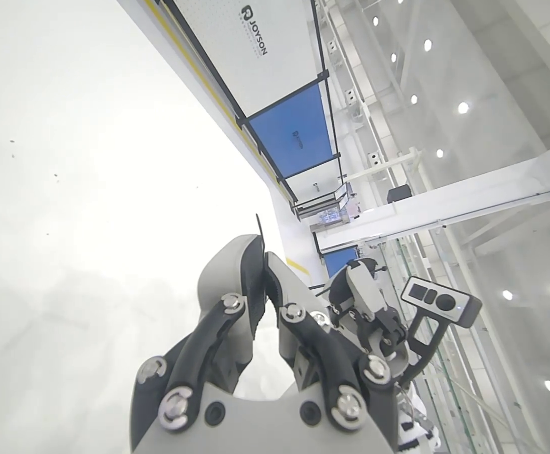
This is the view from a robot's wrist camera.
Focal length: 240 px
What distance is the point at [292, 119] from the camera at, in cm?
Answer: About 269.5 cm from the camera.
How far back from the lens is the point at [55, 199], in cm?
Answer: Maybe 16.4 cm.
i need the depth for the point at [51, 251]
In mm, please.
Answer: Depth: 149 mm.
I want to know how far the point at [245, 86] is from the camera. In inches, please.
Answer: Somewhere near 90.5 in.
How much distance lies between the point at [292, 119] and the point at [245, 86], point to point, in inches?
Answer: Looks like 25.2 in.
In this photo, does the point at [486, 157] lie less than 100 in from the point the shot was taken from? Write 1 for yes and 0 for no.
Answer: 0
